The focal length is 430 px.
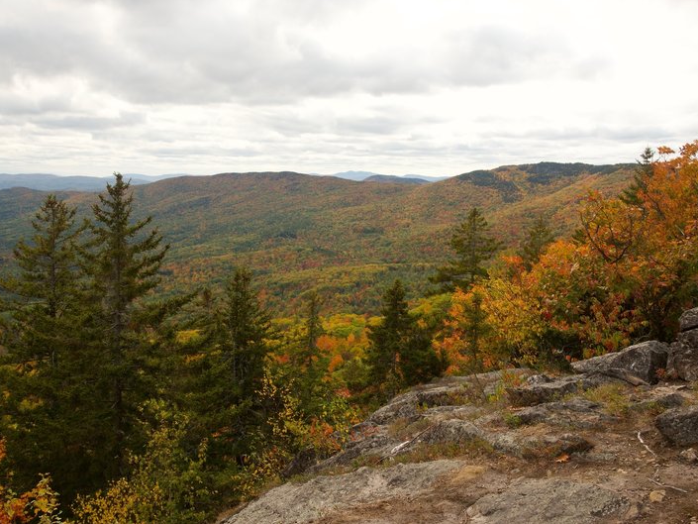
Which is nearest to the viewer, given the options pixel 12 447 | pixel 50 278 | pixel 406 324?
pixel 12 447

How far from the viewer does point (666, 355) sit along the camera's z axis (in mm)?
11321

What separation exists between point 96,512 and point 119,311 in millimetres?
8358

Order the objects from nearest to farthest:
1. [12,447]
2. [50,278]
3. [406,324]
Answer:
[12,447]
[50,278]
[406,324]

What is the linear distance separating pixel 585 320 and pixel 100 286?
2046cm

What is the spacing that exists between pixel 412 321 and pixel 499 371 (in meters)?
13.7

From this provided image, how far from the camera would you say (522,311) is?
1577cm

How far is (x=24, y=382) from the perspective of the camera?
18.6 m

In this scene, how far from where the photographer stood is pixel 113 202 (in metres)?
20.4

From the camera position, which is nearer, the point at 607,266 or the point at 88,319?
the point at 607,266

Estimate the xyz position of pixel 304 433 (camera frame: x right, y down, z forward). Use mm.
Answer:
(-1484, 5728, 14425)

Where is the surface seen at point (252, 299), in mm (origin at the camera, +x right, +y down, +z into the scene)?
(-5182, 2042, 23325)

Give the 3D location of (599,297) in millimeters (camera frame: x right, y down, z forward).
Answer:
(8214, 1174, 14156)

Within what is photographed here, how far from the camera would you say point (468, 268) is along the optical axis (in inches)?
1581

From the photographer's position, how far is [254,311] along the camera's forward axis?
76.1 ft

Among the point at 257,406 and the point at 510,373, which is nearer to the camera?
the point at 510,373

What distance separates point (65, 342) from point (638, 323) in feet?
72.0

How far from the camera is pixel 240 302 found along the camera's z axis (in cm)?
2264

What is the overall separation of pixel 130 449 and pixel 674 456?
2001cm

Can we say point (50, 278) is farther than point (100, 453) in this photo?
Yes

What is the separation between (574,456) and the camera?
780 cm

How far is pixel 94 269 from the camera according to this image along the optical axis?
20.6 meters

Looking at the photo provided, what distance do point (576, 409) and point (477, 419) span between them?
225cm
